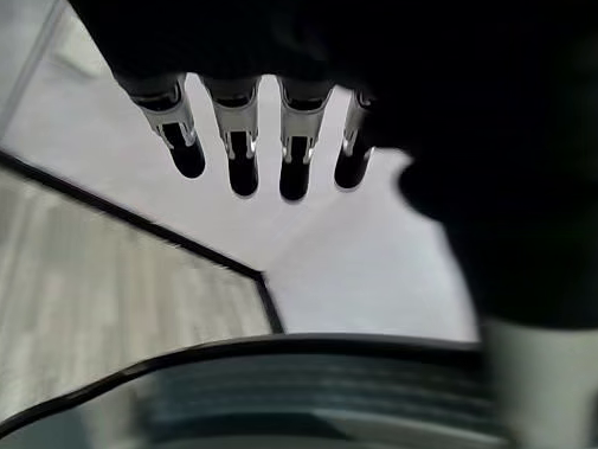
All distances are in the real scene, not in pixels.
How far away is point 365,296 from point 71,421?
955 mm

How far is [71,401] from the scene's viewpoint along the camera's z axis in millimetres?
101

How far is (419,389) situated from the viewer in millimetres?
82

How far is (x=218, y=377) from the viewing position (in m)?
0.116

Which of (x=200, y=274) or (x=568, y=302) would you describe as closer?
(x=568, y=302)

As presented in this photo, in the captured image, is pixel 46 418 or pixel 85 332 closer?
pixel 46 418

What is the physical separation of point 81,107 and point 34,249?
0.311 metres

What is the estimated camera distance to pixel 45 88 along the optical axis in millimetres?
725

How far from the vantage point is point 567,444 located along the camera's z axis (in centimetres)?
7.1

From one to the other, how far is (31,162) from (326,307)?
81.2 centimetres

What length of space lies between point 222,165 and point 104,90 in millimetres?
304

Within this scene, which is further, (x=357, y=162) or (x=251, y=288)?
(x=251, y=288)

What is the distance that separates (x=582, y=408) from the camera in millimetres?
68

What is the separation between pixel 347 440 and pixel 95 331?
2.247 feet

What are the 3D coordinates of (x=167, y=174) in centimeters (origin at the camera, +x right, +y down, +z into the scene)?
(-33.2, -12.4, 92.5)

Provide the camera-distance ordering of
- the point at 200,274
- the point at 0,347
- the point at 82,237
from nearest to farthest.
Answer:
the point at 0,347, the point at 82,237, the point at 200,274

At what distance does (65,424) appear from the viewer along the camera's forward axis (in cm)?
10.0

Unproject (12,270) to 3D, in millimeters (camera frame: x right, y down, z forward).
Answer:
(-485, 78, 597)

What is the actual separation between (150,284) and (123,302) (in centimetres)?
10.3

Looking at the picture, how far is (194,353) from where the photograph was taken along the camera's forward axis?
0.395ft

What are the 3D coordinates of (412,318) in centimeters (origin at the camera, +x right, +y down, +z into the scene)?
(27.8, 23.2, 91.2)

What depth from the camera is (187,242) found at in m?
1.072

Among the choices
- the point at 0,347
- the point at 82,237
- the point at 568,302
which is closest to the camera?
the point at 568,302
